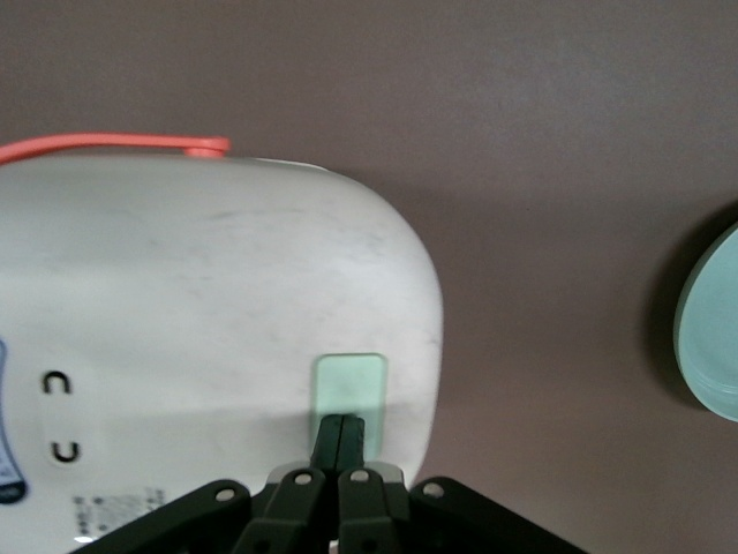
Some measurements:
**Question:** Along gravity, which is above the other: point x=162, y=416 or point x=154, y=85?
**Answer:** Point x=162, y=416.

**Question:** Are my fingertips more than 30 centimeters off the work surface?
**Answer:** No.

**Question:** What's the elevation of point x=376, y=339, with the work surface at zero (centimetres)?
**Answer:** 18.6 centimeters.

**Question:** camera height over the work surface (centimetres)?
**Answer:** 32.0 centimeters.

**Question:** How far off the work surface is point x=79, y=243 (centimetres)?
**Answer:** 18.4 centimeters.

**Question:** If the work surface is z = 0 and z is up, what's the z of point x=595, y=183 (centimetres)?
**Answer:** 0.0 centimeters.

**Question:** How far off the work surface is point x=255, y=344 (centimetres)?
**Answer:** 18.6 centimeters.

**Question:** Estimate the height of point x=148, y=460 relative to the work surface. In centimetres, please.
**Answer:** 18.8 centimeters.

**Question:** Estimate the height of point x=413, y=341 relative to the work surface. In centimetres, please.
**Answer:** 18.5 centimeters.

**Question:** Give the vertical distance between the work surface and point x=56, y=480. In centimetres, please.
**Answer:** 18.9 centimeters.

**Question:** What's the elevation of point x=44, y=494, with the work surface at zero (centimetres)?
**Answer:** 19.0 centimeters.

